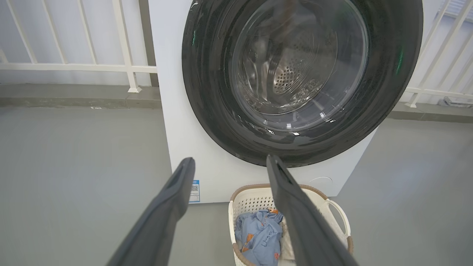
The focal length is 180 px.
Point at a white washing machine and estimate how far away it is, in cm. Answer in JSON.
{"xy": [285, 71], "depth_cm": 43.2}
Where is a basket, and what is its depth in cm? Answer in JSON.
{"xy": [252, 198], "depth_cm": 54.2}
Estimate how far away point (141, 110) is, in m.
1.18
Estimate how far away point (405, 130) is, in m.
1.26
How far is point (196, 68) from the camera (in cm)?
34.6
